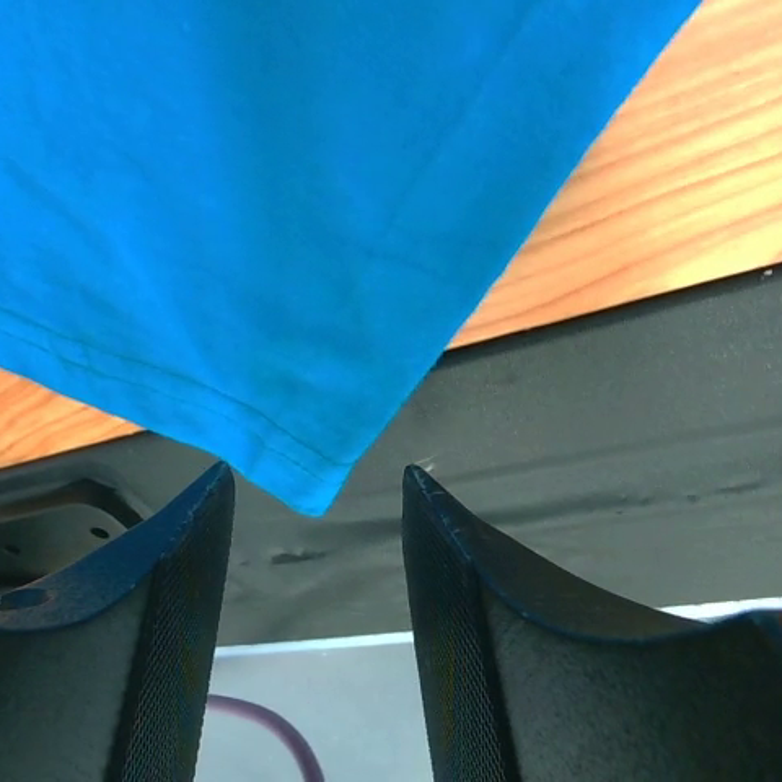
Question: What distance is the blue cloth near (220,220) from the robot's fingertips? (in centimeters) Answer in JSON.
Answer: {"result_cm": 6.3}

